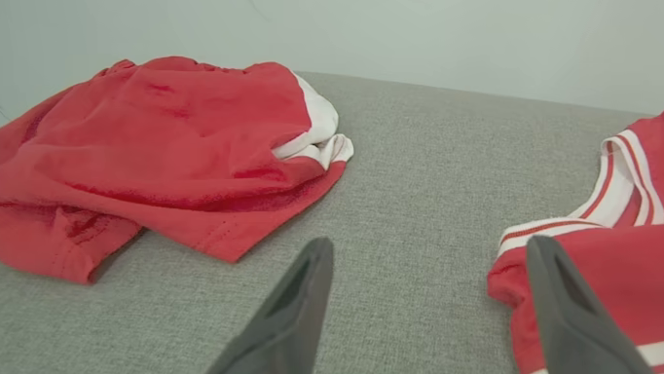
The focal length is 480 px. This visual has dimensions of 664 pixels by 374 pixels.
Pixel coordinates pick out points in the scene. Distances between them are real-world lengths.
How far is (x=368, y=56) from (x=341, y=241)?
17.39 inches

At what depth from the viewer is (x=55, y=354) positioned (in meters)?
0.215

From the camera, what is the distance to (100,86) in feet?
1.325

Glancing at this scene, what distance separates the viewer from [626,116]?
0.392m

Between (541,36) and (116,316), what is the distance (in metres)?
0.545

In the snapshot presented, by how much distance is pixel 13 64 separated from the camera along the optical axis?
81.9 centimetres

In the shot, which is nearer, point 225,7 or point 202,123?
point 202,123

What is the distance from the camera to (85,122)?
33.4 centimetres

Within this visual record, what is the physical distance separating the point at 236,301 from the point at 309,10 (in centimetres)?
49.7

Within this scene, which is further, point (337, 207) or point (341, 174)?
point (341, 174)

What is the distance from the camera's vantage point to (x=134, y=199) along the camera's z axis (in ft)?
0.859

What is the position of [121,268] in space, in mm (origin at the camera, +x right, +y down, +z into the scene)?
(-103, 41, 252)

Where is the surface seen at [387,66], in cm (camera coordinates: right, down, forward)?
(7.6, -15.9, 64.1)

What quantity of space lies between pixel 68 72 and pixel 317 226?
679 mm

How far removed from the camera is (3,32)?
0.795 m

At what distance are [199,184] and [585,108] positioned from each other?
0.333 meters

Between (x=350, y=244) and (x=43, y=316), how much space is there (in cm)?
14.4

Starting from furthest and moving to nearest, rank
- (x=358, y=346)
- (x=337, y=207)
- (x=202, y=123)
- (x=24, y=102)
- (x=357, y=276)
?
(x=24, y=102) → (x=202, y=123) → (x=337, y=207) → (x=357, y=276) → (x=358, y=346)

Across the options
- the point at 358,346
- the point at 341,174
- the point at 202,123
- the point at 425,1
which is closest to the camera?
the point at 358,346

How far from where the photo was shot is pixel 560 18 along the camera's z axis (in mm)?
547

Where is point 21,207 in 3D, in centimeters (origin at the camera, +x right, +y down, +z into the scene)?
(-15.7, 1.2, 27.0)

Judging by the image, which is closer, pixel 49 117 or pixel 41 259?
pixel 41 259

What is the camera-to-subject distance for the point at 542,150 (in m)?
0.322
